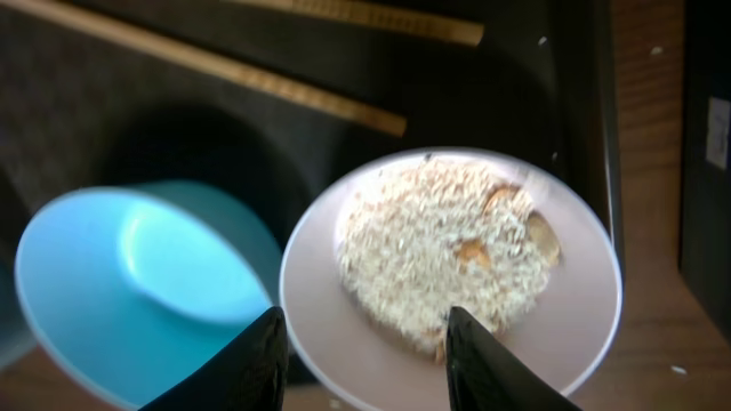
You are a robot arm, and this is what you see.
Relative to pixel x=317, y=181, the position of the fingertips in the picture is lower.
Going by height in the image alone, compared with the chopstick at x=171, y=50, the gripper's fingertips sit lower.
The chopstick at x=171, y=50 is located 144 mm from the end effector's fingertips.
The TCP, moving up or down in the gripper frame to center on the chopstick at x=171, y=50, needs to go 65 mm up.
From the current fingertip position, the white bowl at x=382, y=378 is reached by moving 9 mm to the right, 69 mm down and 47 mm forward.
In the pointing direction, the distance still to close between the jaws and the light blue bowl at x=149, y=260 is 98 mm.
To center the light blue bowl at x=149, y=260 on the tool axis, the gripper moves 117 mm to the left and 41 mm down.
